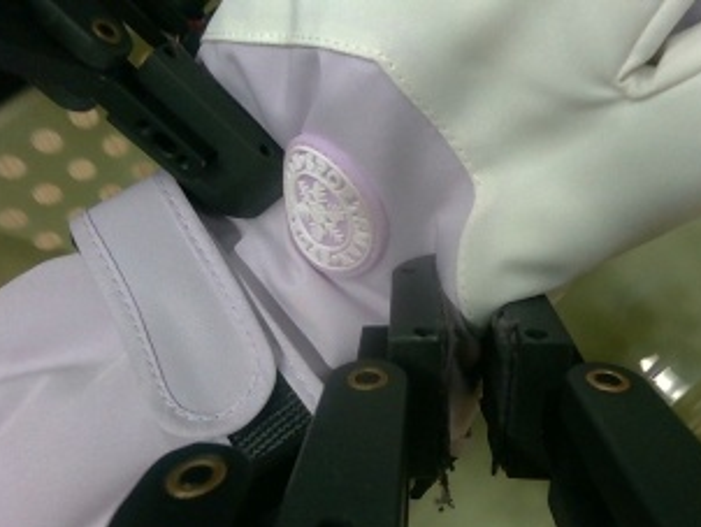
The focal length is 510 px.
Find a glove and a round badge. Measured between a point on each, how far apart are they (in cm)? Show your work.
Glove: pixel (509, 133), depth: about 7.9 cm
Round badge: pixel (330, 210), depth: about 9.0 cm
Difference in the image plane: about 3.1 cm
Depth difference = 9.0 - 7.9 = 1.1 cm
Distance = sqrt(difference in the image plane^2 + depth difference^2) = sqrt(3.1^2 + 1.1^2) = 3.3 cm
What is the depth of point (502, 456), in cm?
8.3
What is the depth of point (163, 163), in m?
0.102
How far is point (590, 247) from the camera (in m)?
0.084
